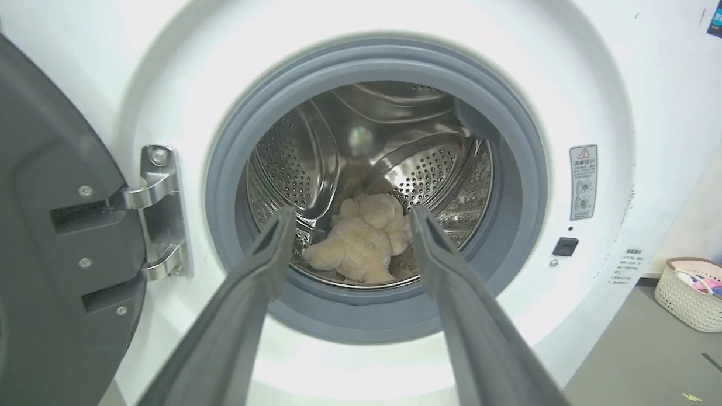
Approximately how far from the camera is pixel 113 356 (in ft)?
0.80

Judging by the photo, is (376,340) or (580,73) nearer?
(580,73)

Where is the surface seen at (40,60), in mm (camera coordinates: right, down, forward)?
(-237, -105, 193)

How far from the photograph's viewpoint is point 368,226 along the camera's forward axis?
57.7 cm

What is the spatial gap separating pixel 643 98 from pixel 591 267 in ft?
0.59

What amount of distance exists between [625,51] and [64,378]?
51.8 centimetres

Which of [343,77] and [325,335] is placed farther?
[325,335]

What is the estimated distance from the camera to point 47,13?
18.1 centimetres

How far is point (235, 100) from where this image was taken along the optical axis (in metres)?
0.23

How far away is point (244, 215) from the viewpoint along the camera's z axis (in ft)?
1.00

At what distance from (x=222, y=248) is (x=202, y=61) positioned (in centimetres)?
17.5

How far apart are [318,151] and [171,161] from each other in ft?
1.29

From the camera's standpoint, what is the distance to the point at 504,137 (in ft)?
0.82

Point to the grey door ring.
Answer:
(365, 321)

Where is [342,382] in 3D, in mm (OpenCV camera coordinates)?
(-26, 240, 381)

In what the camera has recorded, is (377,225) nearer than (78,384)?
No

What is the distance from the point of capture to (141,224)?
24.6 centimetres

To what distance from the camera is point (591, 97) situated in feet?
0.78
